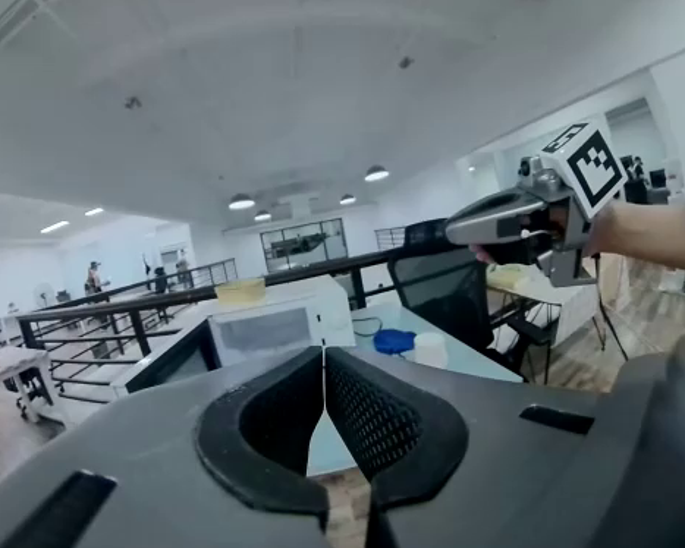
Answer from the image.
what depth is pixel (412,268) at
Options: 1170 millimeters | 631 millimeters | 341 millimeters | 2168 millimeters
1170 millimeters
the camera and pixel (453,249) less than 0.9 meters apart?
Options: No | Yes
No
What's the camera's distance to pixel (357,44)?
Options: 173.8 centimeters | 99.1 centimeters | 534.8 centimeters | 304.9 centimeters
173.8 centimeters
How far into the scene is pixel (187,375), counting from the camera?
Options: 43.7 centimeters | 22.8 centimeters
43.7 centimeters
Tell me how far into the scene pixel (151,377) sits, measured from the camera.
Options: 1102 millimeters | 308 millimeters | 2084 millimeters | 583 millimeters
308 millimeters
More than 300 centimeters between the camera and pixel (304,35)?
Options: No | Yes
No
